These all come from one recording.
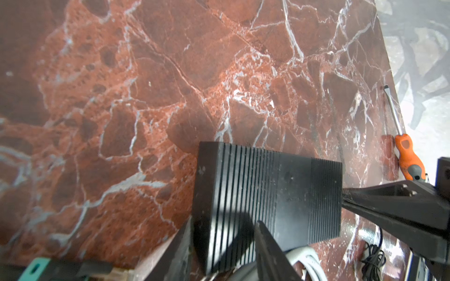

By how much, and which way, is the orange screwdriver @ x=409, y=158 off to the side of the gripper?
0.363 m to the right
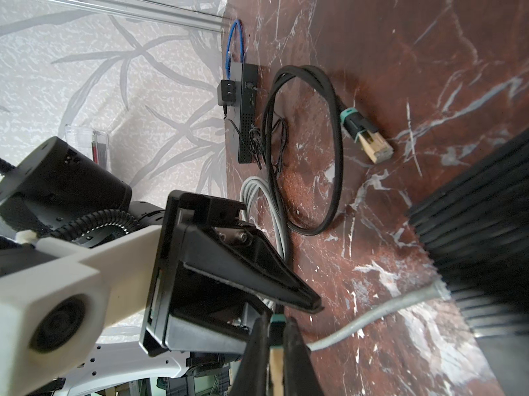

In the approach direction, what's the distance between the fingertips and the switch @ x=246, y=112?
Approx. 0.352 m
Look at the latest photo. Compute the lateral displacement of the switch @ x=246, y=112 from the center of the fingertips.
0.042 m to the left
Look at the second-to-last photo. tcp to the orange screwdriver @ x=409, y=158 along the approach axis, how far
Approx. 0.193 m
